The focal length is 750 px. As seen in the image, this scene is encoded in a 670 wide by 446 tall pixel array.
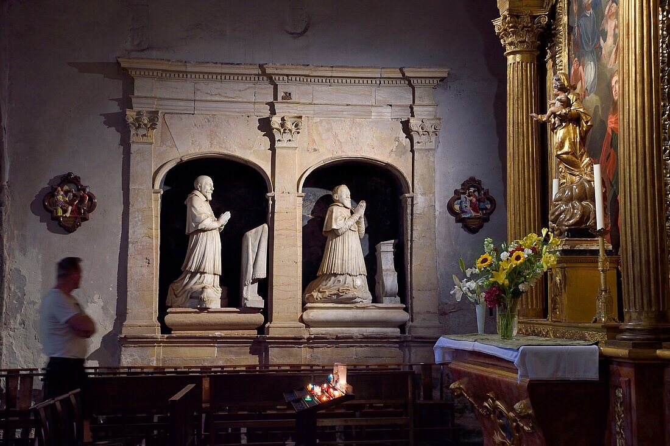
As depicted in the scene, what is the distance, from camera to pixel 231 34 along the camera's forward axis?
10047 mm

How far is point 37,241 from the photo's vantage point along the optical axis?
9430 millimetres

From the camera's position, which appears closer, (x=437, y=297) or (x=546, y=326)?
(x=546, y=326)

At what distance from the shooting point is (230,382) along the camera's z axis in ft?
22.2

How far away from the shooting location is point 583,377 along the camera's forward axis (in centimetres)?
432

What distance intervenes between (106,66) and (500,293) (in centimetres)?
672

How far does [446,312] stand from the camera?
389 inches

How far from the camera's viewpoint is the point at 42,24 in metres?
9.77

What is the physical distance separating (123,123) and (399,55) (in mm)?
3800

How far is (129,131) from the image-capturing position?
9695 millimetres

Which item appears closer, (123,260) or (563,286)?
(563,286)

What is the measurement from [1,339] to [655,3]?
815cm

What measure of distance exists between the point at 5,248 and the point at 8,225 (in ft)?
0.98

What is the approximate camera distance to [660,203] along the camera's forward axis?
4.53m

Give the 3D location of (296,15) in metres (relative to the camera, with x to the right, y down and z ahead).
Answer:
(-0.52, -2.81, 10.16)

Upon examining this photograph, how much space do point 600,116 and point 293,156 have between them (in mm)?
4666

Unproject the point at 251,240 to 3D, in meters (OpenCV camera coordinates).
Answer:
(-1.08, 0.23, 9.78)

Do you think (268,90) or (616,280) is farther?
(268,90)

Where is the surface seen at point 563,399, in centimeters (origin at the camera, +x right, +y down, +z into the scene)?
(130, 101, 427)

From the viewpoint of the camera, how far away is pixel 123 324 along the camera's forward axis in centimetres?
933

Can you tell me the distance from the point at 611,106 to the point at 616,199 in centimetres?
74
